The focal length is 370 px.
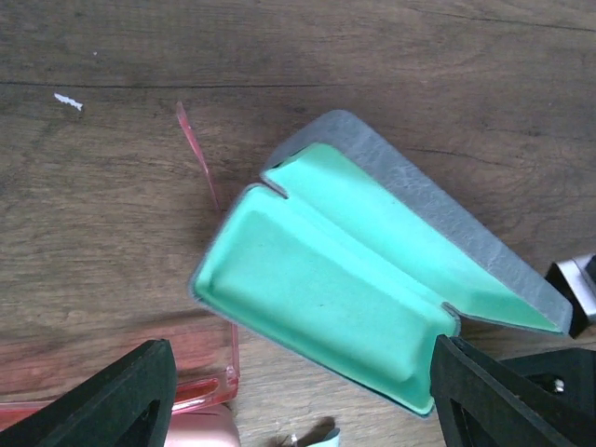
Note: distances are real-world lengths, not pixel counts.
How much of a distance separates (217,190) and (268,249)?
0.045 m

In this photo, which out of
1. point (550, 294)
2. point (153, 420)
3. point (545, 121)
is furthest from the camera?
point (545, 121)

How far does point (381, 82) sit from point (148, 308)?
0.193 metres

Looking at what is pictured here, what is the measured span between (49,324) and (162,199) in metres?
0.088

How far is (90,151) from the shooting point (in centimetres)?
19.2

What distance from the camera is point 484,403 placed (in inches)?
2.87

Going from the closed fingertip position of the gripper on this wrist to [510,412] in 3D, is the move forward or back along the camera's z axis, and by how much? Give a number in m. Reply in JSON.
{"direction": "back", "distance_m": 0.031}

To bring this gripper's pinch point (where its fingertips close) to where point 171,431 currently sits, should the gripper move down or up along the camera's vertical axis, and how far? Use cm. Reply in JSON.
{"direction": "down", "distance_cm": 6.8}

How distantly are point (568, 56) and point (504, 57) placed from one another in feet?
0.176

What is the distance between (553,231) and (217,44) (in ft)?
0.852

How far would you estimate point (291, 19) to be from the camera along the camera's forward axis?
0.212m

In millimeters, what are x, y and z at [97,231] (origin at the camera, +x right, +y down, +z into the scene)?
(-110, 2, 195)

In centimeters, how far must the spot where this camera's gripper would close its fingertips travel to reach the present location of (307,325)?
11.5

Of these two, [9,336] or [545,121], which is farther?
[545,121]

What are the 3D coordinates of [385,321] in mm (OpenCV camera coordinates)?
(51, 58, 224)

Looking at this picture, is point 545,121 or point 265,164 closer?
point 265,164

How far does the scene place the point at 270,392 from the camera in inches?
8.69

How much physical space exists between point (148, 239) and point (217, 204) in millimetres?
42

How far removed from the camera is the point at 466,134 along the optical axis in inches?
9.51

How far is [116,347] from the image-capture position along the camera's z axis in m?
0.200

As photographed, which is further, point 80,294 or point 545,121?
point 545,121

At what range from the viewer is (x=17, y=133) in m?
0.184

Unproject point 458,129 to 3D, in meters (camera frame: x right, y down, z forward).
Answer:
(0.104, -0.064, 0.240)

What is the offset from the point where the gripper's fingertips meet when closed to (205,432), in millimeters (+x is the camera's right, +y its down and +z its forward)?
(-50, 70, 90)

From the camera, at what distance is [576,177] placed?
26.4cm

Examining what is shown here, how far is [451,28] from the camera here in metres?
0.235

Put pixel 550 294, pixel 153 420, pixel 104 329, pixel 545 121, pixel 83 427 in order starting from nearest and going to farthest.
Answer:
pixel 83 427 < pixel 153 420 < pixel 550 294 < pixel 104 329 < pixel 545 121
